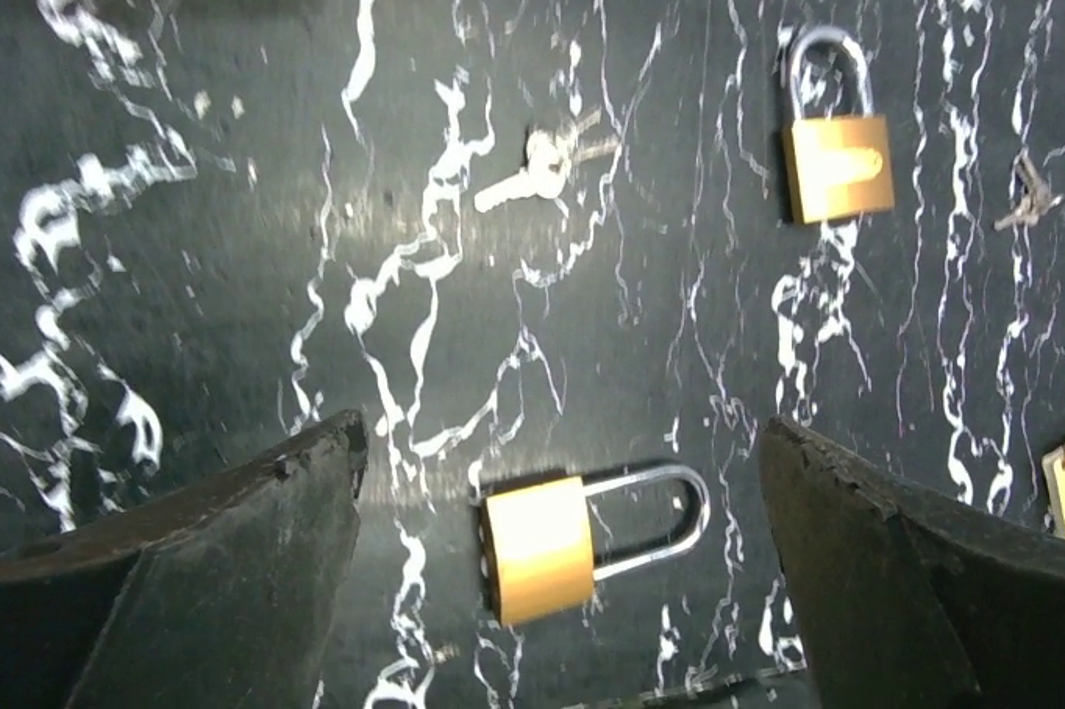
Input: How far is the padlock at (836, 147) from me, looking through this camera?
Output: Around 35.0 centimetres.
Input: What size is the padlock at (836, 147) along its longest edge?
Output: Probably 10.0 centimetres.
